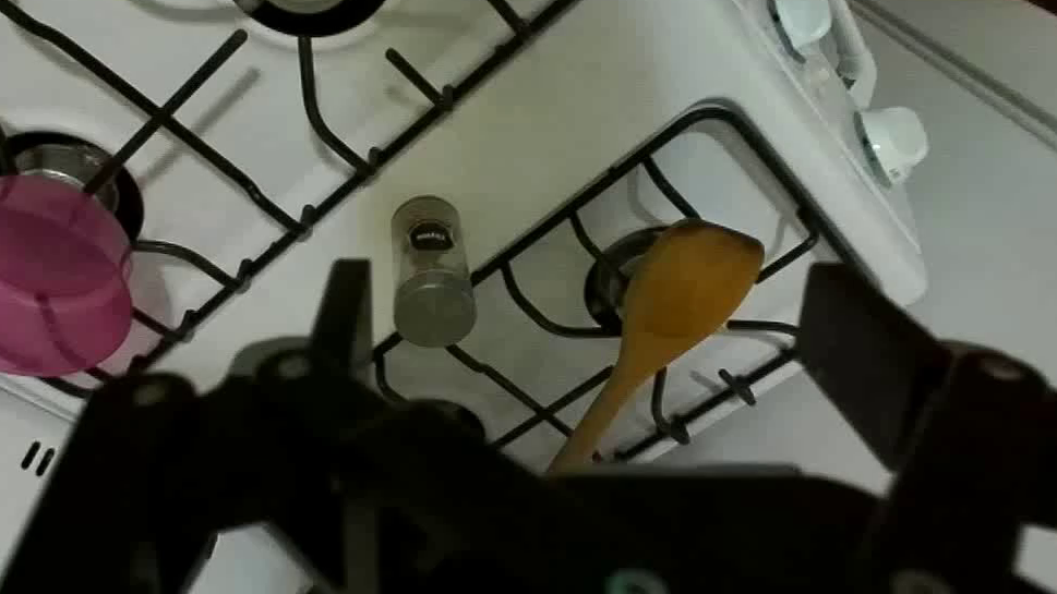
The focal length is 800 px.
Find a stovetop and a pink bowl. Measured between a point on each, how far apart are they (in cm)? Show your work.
Stovetop: at (536, 109), depth ≈ 45.7 cm
Pink bowl: at (14, 278), depth ≈ 43.3 cm
Difference in the image plane ≈ 30.0 cm
Depth difference = 45.7 - 43.3 = 2.4 cm
Total distance = sqrt(difference in the image plane^2 + depth difference^2) = sqrt(30.0^2 + 2.4^2) = 30.1 cm
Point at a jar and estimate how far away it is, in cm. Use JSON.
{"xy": [433, 273], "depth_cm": 41.9}
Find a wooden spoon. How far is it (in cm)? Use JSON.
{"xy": [672, 300], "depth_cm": 48.7}
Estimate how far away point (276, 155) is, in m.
0.472
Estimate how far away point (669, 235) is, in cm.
47.0
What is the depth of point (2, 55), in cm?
43.7
